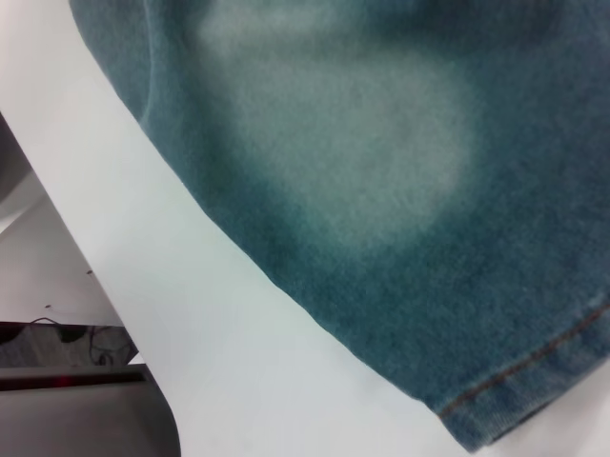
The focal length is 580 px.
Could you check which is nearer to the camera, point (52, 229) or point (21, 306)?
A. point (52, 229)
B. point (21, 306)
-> A.
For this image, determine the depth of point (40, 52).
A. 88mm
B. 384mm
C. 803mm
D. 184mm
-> B.
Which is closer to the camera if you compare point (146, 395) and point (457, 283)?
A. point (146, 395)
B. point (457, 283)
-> B.
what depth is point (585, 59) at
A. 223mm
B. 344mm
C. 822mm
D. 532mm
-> A.
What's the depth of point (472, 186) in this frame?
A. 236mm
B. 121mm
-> A.
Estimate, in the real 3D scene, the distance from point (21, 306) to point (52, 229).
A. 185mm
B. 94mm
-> A.
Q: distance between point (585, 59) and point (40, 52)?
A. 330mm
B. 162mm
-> A.
